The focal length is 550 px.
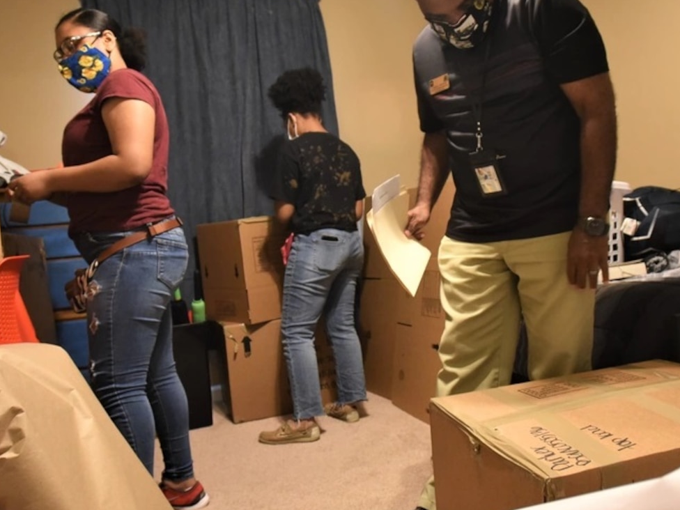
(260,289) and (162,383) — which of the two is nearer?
(162,383)

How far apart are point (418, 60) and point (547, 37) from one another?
339 mm

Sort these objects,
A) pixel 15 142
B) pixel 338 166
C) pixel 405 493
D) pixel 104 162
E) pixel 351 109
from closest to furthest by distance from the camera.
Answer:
pixel 104 162
pixel 405 493
pixel 338 166
pixel 15 142
pixel 351 109

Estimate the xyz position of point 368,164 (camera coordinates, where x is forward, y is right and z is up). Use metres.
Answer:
(3.42, 0.17, 0.55)

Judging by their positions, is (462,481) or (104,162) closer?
(462,481)

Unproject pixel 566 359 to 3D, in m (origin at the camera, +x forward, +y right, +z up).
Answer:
(1.27, 0.52, -0.24)

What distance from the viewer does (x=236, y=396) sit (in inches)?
93.0

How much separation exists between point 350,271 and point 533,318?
1.15 m

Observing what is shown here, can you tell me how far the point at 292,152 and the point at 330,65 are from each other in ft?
4.09

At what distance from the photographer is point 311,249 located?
2.22m

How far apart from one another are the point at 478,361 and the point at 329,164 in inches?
46.4

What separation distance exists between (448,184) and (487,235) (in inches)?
36.9

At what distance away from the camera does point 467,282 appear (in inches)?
52.5

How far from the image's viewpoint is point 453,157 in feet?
4.53

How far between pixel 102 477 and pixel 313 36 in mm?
2961

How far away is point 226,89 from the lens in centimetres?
295

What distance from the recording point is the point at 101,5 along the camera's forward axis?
2736 mm

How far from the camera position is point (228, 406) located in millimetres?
2533

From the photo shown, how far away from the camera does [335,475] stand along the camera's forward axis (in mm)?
1756

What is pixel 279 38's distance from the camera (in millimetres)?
3093

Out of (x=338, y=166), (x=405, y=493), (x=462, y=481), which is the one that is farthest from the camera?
(x=338, y=166)

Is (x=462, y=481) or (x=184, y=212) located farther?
(x=184, y=212)

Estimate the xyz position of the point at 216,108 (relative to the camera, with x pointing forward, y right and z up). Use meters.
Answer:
(2.92, -0.66, 0.77)
